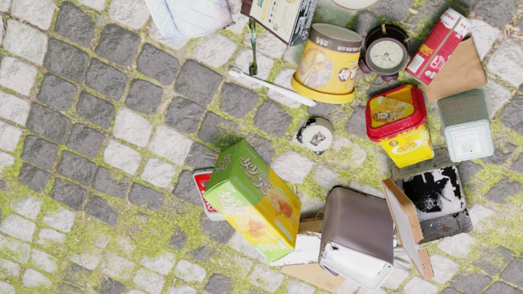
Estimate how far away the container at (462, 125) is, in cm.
108.4
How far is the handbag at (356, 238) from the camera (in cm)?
119.1
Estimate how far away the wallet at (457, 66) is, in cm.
107.8
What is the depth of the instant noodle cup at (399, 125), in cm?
110.6
